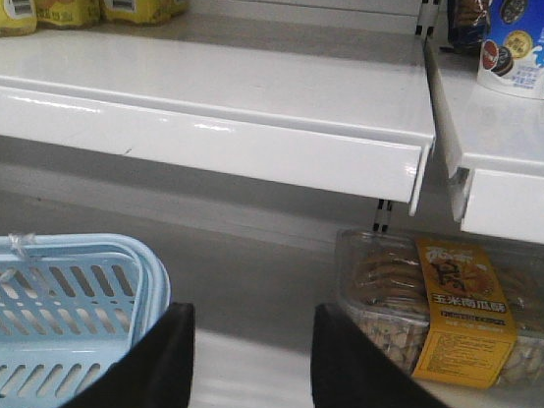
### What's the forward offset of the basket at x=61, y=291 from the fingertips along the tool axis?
27.0 centimeters.

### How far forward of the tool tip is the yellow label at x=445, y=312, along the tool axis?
27.8 centimeters from the fingertips.

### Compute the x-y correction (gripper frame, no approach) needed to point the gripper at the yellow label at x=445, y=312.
To center the yellow label at x=445, y=312 on the tool axis, the gripper moves 17.2 centimeters to the right and 16.8 centimeters down.

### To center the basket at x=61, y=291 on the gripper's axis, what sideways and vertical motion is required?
In the tool frame, pointing the fingers straight at the basket at x=61, y=291 calls for a shift of 16.6 centimeters to the left and 14.0 centimeters down.

